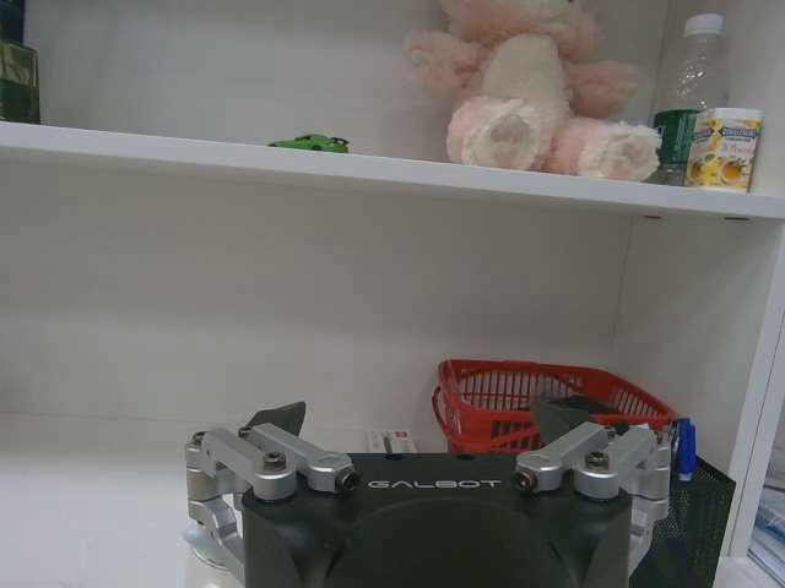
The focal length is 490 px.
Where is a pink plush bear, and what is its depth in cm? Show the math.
Pixel: (528, 86)
Endpoints: (428, 90), (633, 90)
Span in pixels = 633 - 428 = 205 px
Real span ≈ 22.0 cm
Depth = focal length * real span / span in pixels = 490 * 22.0 / 205 = 52.6 cm
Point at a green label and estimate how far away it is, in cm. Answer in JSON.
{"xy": [672, 136], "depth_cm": 49.2}
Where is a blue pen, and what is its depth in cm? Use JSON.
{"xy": [686, 447], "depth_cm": 44.4}
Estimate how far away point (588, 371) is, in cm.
66.8
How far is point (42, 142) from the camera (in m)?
0.371
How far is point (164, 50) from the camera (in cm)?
57.6
